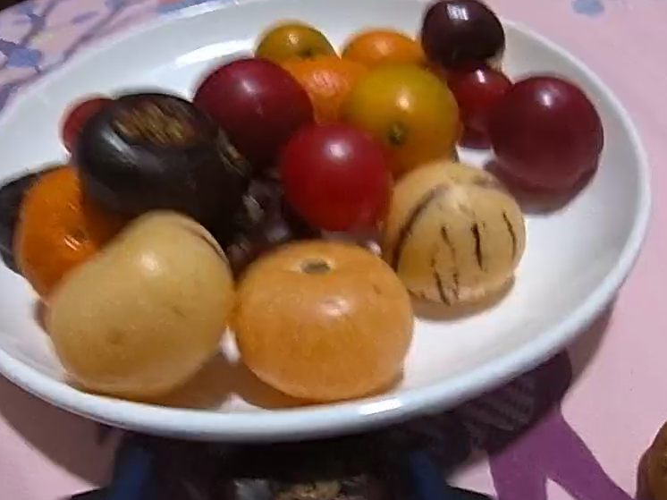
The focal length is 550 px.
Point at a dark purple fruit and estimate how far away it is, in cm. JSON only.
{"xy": [462, 33], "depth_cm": 17.6}
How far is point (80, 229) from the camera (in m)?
0.133
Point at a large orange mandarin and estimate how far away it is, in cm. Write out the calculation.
Location: (323, 320)
Edge pixels: (235, 307), (411, 334)
Apparent size = sqrt((411 - 235)^2 + (334 - 307)^2) = 178 px
True size: about 4.0 cm
Depth = focal length * true size / apparent size = 550 * 4.0 / 178 = 12.4 cm
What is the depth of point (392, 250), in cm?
14.4
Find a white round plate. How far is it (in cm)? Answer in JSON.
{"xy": [581, 251], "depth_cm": 14.6}
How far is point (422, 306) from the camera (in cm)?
15.2
